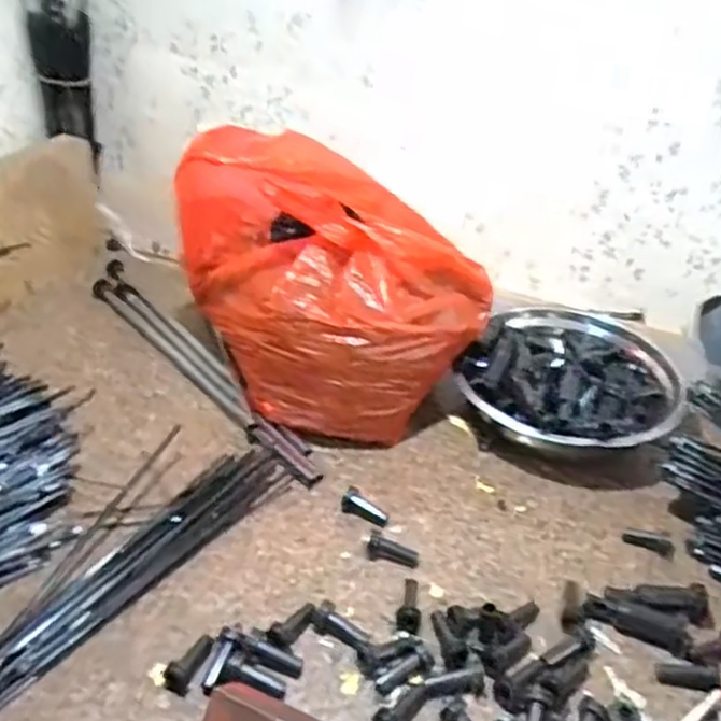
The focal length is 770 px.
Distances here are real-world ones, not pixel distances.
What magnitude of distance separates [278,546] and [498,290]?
384mm

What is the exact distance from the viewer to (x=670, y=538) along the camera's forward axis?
0.593 metres

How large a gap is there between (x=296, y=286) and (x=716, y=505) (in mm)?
367

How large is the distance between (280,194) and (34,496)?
0.996 ft

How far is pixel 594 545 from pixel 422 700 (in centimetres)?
19.3

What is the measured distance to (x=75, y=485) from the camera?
58.7cm

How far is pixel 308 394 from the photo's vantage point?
2.121ft

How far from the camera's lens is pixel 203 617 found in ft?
1.660

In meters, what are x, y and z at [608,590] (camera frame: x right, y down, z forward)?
(0.175, 0.162, 0.541)

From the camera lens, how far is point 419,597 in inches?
21.14

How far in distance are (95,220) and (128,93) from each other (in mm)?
147

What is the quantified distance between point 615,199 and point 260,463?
16.10 inches

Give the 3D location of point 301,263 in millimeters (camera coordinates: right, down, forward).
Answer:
(-50, -82, 650)

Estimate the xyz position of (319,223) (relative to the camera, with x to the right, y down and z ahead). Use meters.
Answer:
(-0.035, -0.115, 0.645)

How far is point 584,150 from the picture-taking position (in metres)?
0.717

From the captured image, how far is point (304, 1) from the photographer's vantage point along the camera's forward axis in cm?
71.8

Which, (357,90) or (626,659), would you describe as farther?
(357,90)

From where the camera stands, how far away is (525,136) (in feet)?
2.395

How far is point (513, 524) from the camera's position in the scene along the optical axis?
1.957 feet

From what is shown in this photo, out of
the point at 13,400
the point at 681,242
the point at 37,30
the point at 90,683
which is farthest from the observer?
the point at 37,30

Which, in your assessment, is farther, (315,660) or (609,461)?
(609,461)

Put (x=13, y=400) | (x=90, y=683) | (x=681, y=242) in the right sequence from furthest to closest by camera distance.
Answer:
(x=681, y=242) > (x=13, y=400) > (x=90, y=683)

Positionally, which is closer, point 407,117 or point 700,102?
point 700,102
